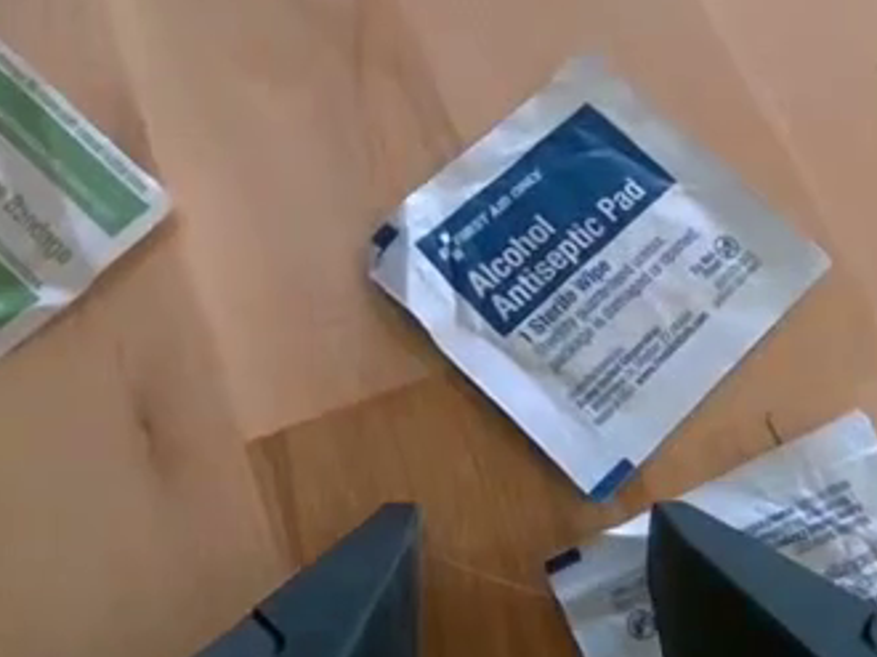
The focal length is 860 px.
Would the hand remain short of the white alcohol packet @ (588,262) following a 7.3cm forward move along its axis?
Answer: no
